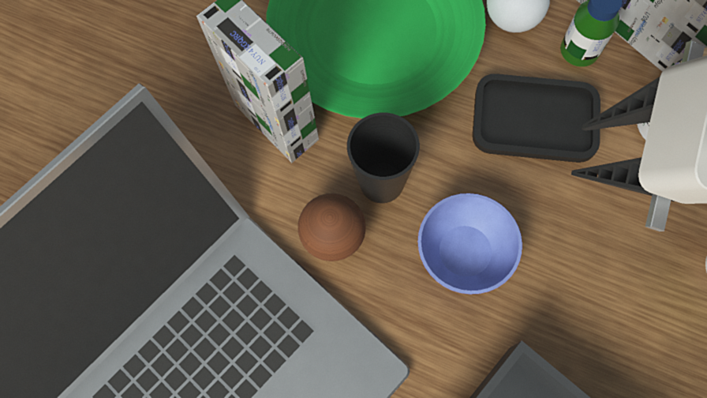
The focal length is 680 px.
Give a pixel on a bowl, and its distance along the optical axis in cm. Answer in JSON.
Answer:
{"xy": [469, 243], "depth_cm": 69.2}

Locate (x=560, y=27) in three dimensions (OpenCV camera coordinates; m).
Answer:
(0.233, -0.193, 0.772)

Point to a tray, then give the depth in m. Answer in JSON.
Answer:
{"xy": [536, 118], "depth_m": 0.734}

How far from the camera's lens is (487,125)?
0.73 metres

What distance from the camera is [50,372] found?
0.62 meters

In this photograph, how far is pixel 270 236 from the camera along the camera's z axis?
694 millimetres

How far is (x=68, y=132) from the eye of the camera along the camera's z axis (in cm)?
74.9

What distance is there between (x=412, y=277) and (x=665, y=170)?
1.017 feet

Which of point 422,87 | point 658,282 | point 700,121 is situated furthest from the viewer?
point 422,87

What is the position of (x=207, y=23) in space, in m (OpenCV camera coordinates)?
(-0.125, -0.150, 0.585)

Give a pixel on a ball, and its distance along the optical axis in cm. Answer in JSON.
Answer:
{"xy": [331, 227], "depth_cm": 63.8}

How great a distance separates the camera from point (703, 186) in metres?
0.40

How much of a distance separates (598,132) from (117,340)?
1.736ft

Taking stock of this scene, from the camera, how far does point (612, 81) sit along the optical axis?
74.9cm

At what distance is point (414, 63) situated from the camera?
758mm

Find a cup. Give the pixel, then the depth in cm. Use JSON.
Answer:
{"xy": [383, 155], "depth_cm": 70.7}

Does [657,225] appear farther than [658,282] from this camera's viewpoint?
No

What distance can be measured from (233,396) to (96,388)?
0.430ft

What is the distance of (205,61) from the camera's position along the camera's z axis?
2.530 feet

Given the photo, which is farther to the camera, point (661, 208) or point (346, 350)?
point (346, 350)

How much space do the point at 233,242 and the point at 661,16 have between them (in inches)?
19.30
